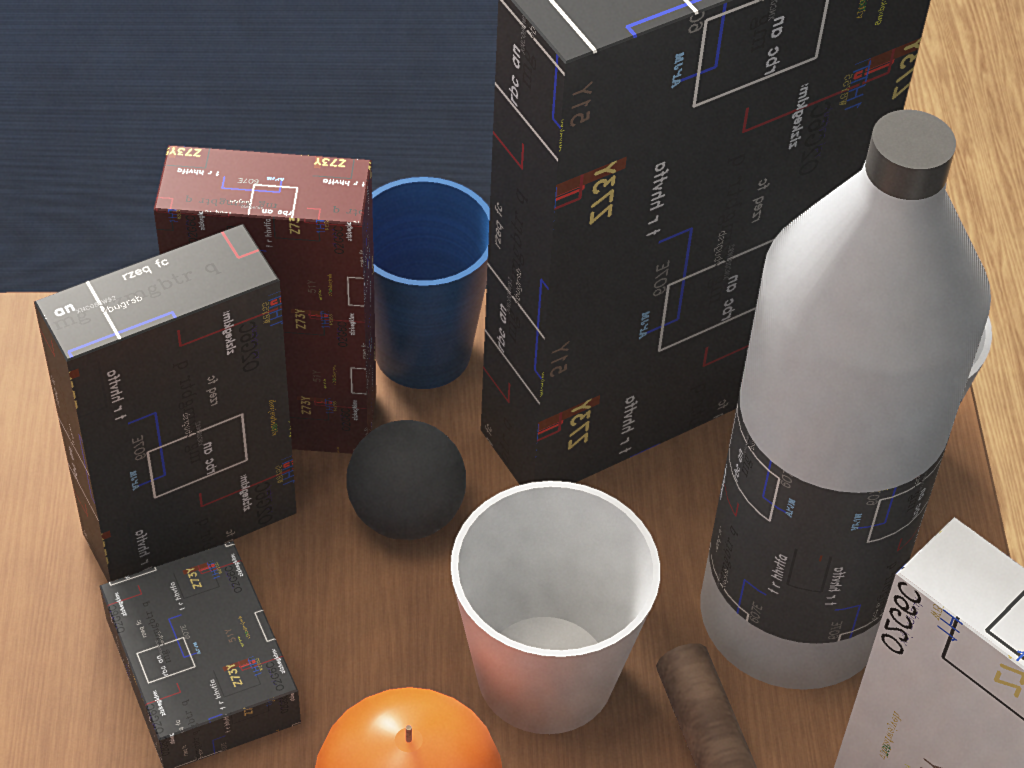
What is the Euclidean distance between the box at [173, 401] and the cup at [424, 249]? Approx. 7.9 inches.
how much deeper in the frame is the ball at [406, 480] than the bottle at [844, 412] Approx. 6.4 inches.
Distance between the ball at [406, 480] and point [496, 609] please Approx. 2.8 inches.
From where this photo was taken, how far away is the box at [173, 401]? Approx. 36.4 inches.
How much distance separates the camera from the cup at [424, 249]? Approx. 42.5 inches.
For this image, is point [399, 283] less than 57 inches away from the camera? Return a boolean. True
Along the viewing direction, how far away is point [12, 760]? Approx. 37.3 inches.
